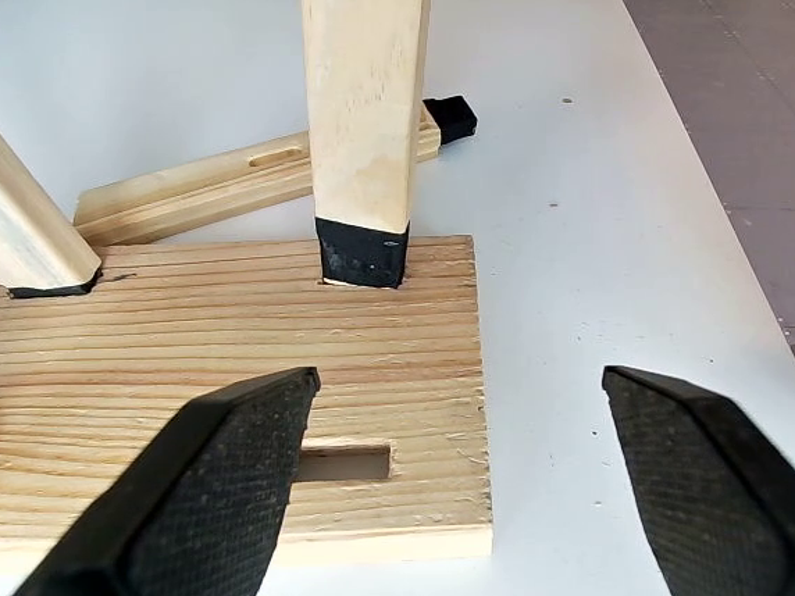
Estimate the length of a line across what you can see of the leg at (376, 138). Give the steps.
True size ≈ 3.8 cm
Opposite edges: (310, 138), (416, 138)
Apparent size = 416 - 310 = 106 px
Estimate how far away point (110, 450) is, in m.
0.151
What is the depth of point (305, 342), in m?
0.177
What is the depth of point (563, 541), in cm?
15.0
